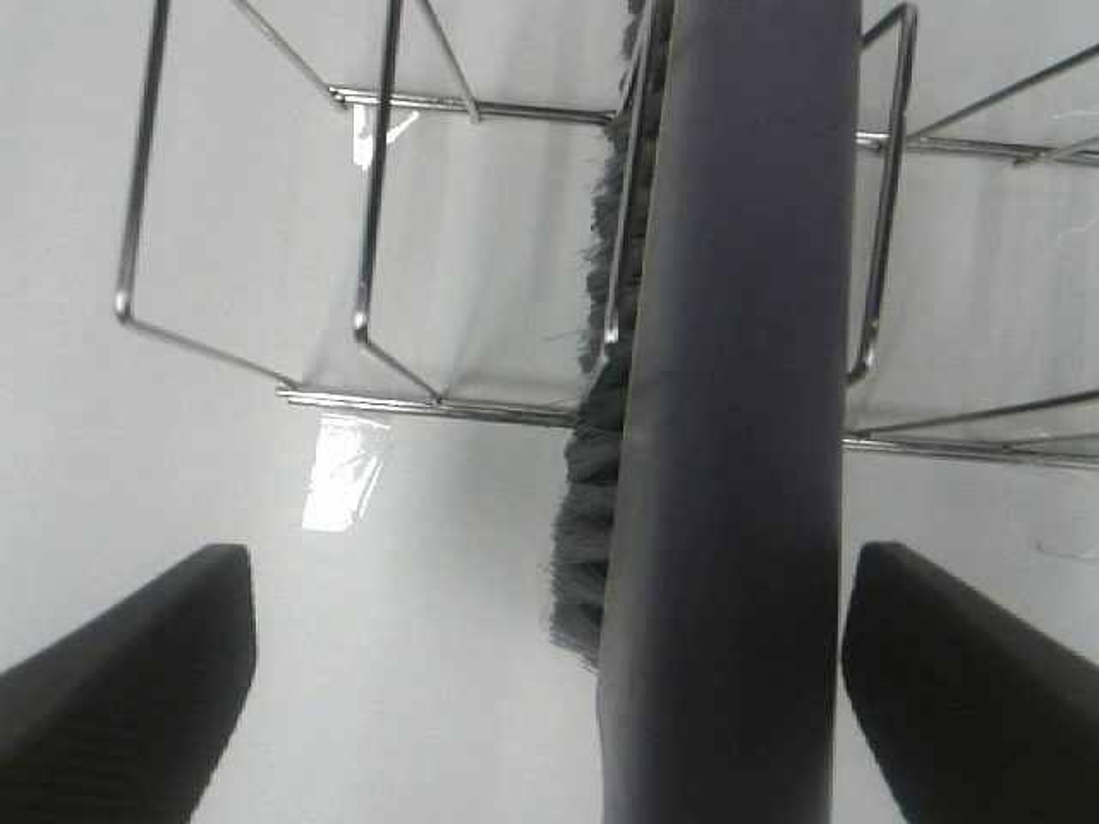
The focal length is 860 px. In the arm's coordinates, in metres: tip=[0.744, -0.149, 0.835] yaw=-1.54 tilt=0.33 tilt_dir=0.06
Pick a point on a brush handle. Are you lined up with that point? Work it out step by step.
Brush handle: at (739, 431)
Where the gripper would land: (543, 484)
Gap right in the picture ≈ 0.024 m
Gap up in the picture ≈ 0.025 m
Picture right, in the arm's axes = (cos(yaw), sin(yaw)) = (cos(-1.54), sin(-1.54)) = (0.031, -1.000)
Picture up, in the arm's axes = (-sin(yaw), cos(yaw)) = (1.000, 0.031)
Move = gap right × picture right + gap up × picture up = 0.024 × (0.031, -1.000) + 0.025 × (1.000, 0.031) = (0.026, -0.023) m
Goal = tip + move = (0.744, -0.149) + (0.026, -0.023) = (0.770, -0.172) m
Distance to move = √(0.026² + (-0.023)²) = 0.035 m
Lined up (within 0.02 m)? 0.035 ≥ 0.02, so no
